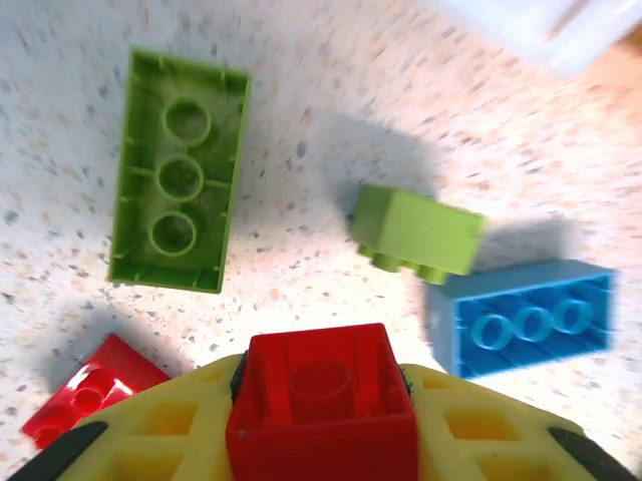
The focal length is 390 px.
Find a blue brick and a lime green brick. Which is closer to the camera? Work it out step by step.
Blue brick: pixel (523, 316), depth ≈ 13.8 cm
Lime green brick: pixel (402, 229), depth ≈ 11.3 cm
Depths: 11.3 < 13.8
Closer: lime green brick
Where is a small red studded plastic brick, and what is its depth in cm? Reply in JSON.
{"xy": [116, 373], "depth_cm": 12.1}
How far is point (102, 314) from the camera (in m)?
0.13
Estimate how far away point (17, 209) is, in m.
0.12
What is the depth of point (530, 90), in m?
0.14
